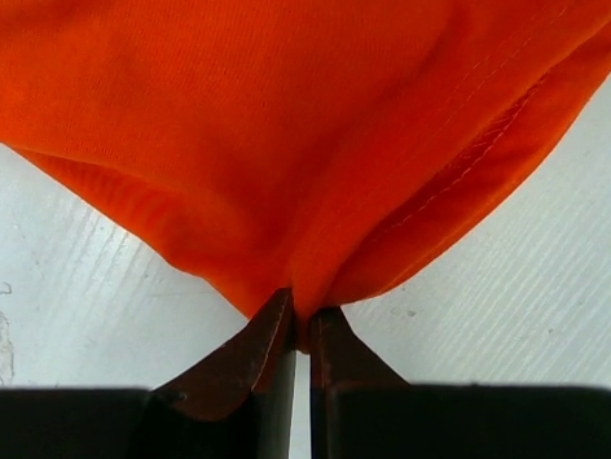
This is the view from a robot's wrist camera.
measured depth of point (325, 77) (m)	0.149
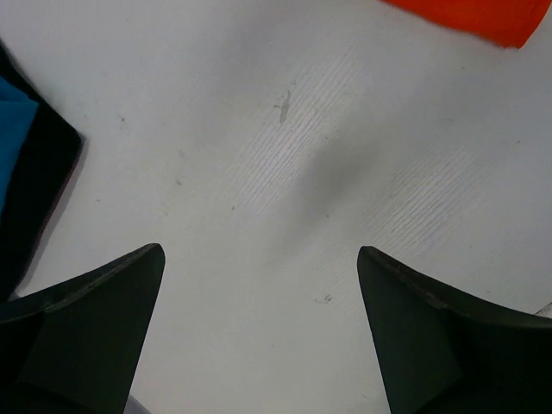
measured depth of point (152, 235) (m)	0.368
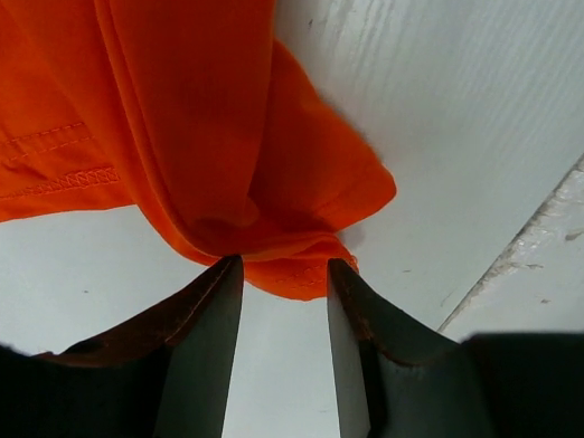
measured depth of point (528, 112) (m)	0.158
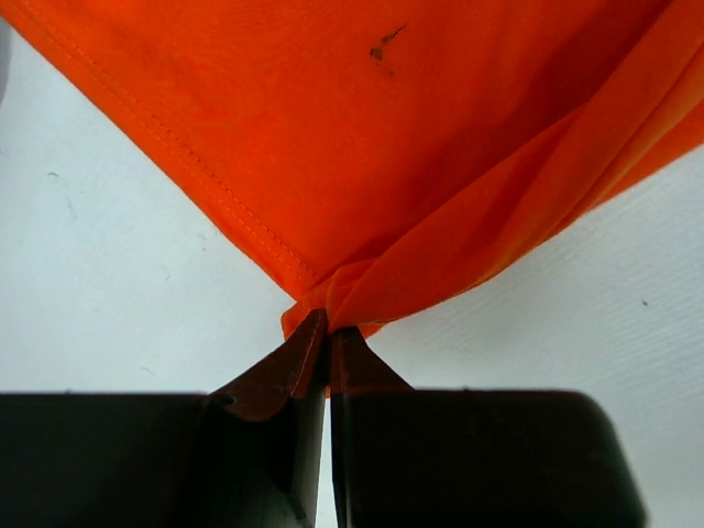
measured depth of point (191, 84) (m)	0.156
